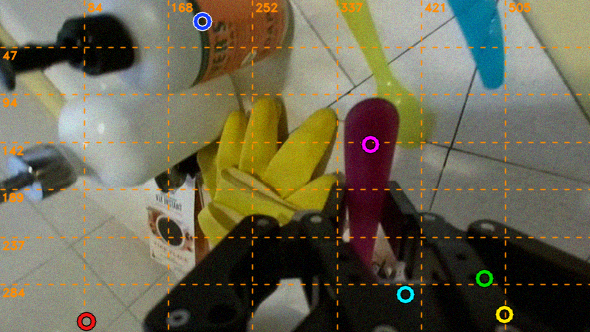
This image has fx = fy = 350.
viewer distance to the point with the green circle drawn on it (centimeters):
8.9
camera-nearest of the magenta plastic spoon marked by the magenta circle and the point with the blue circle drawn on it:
magenta plastic spoon marked by the magenta circle
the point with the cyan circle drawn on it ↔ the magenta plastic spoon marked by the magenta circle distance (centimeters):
6.4
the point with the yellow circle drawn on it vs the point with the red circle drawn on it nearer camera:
point with the yellow circle drawn on it
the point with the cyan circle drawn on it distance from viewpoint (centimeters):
9.0
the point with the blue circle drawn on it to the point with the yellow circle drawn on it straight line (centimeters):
17.1
